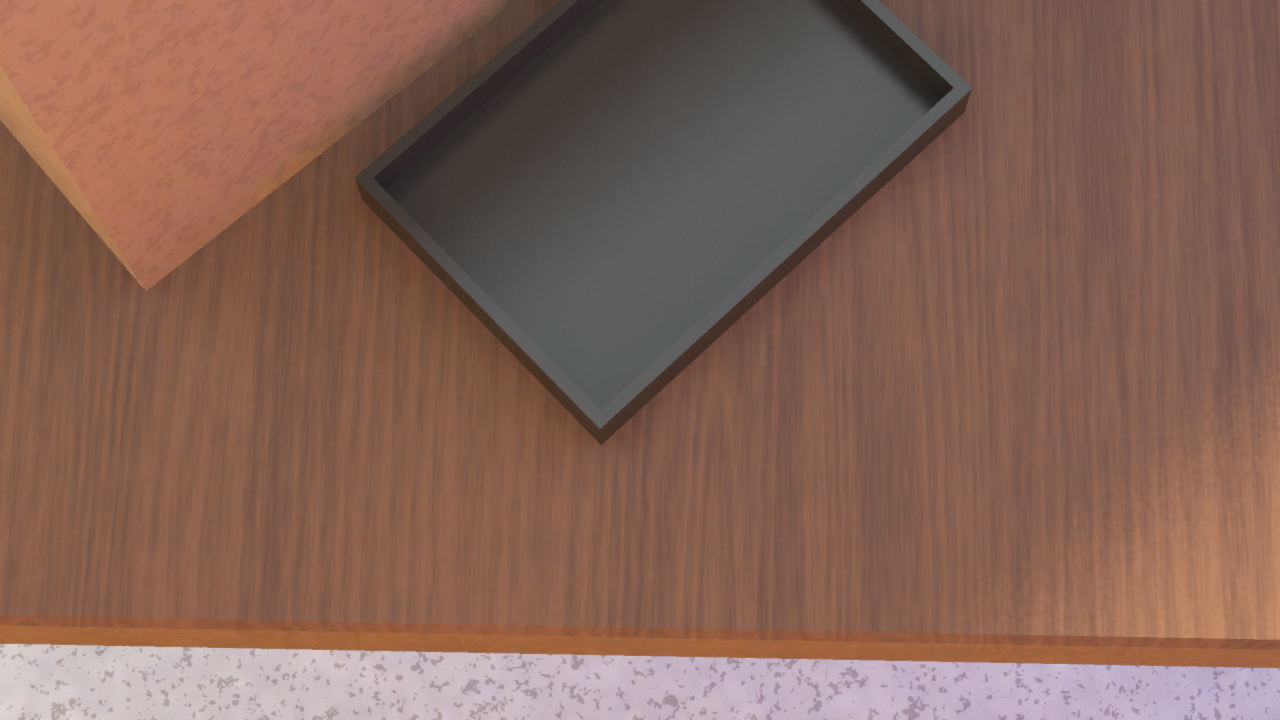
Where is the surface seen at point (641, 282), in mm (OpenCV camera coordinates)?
(0, -18, 577)

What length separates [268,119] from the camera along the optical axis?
0.55 metres

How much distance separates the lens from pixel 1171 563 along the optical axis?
0.56 metres

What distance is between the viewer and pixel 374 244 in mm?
583

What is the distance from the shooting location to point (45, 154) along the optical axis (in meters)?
0.53

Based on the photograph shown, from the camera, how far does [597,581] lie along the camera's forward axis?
22.03 inches

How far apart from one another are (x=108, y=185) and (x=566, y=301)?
11.3 centimetres

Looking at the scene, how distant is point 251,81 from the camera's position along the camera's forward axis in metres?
0.53

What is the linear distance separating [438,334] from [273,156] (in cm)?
5.7

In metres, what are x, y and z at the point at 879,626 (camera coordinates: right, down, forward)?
(0.055, 0.061, 0.556)

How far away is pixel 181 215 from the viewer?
1.837ft

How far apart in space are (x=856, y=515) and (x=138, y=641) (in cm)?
17.3

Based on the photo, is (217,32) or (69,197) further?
(69,197)

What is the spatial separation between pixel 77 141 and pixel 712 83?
0.17 m

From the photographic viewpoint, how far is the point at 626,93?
59.0 centimetres

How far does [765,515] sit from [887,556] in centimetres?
3.0

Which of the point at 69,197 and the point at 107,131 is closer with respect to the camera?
the point at 107,131

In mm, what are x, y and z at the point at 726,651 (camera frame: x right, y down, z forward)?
(20, 69, 574)

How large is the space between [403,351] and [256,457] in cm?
4.2

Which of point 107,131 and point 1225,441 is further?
point 1225,441

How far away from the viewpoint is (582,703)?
4.080 feet
